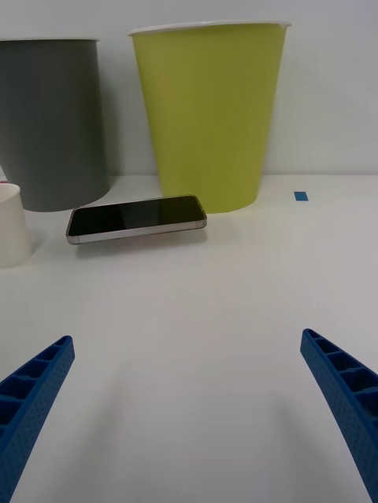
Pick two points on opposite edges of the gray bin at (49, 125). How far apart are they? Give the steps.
Actual span: about 23.0 cm
Edge pixels: (48, 39), (56, 211)
Span in pixels = sqrt((56 - 48)^2 + (211 - 39)^2) = 172 px
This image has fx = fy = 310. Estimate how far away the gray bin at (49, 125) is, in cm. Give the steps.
Depth = focal length * actual span / span in pixels = 310 * 23.0 / 172 = 41.5 cm
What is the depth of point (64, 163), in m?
0.456
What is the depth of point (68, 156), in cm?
45.4
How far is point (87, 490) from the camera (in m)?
0.170
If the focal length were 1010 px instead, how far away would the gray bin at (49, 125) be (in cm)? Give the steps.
Depth = focal length * actual span / span in pixels = 1010 * 23.0 / 172 = 135.1 cm
